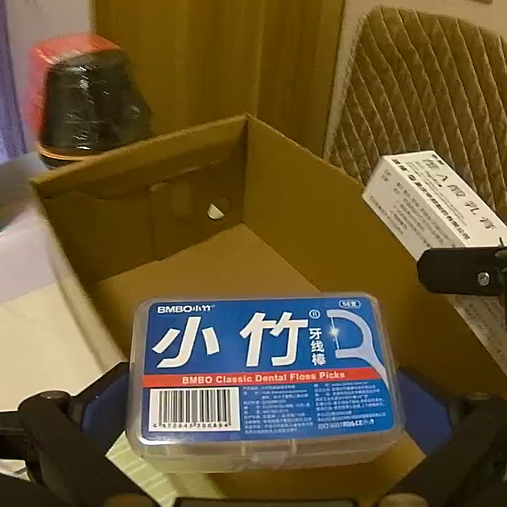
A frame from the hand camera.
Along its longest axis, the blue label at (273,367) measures 7.3 cm.
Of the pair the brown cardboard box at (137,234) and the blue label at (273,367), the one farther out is the brown cardboard box.
